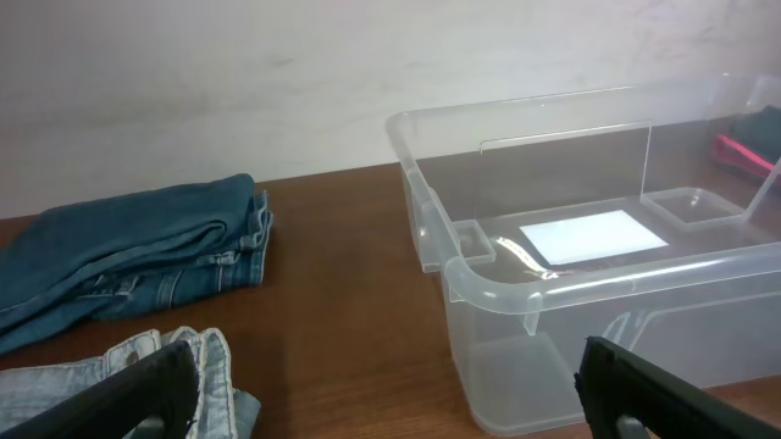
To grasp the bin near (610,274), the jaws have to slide right.
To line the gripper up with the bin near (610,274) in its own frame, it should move 3.7 in right and 0.9 in down.
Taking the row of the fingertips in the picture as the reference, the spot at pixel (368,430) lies below it.
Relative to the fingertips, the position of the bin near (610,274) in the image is higher.
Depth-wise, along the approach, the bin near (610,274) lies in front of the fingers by 2.8 in.
